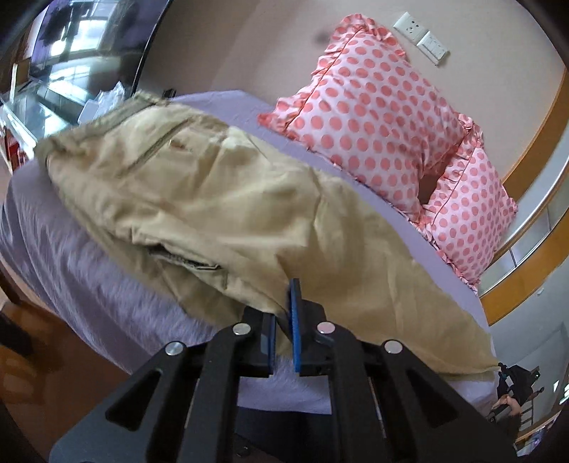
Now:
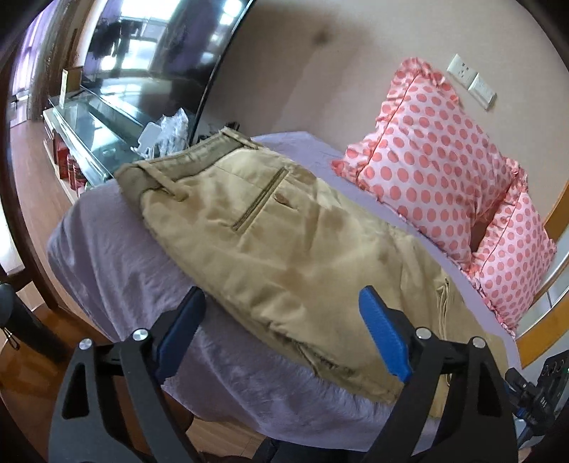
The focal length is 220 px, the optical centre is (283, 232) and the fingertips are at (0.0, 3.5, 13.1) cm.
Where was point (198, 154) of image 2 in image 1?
[108, 118]
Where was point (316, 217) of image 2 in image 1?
[213, 157]
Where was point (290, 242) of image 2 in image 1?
[176, 181]
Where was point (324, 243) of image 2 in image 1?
[217, 180]
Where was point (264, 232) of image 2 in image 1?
[149, 175]
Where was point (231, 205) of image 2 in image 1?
[124, 155]
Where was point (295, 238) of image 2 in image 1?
[183, 177]
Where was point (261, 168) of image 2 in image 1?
[163, 120]
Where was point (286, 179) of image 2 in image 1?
[190, 128]
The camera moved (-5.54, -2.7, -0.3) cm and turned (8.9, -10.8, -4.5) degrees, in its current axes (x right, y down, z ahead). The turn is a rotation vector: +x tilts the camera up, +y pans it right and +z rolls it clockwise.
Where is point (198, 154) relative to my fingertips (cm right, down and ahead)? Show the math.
In image 1: (108, 118)
Lens distortion: too large to triangulate
Depth ≈ 19.6 cm
Right of the camera ≈ -8.4 cm
Down from the camera ≈ -7.6 cm
From the fingertips = (right, down, depth) - fingertips = (-8.4, -7.6, 19.6) - (0.0, 3.5, 13.1) = (-8.4, -11.1, 6.5) cm
If I closed now, would that point be between the fingertips? no
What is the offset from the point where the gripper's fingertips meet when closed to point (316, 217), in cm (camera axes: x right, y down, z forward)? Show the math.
In image 1: (213, 157)
Lens distortion: too large to triangulate
Depth ≈ 20.7 cm
Right of the camera = (x - centre x) · depth / focal length = (316 - 283) · 20.7 / 220 = 3.1 cm
Down from the camera = (y - centre y) · depth / focal length = (217 - 232) · 20.7 / 220 = -1.4 cm
From the fingertips = (right, down, depth) - fingertips = (3.1, -1.4, 20.7) - (0.0, 3.5, 13.1) = (3.1, -4.9, 7.6) cm
If I closed now, would that point be between the fingertips? no
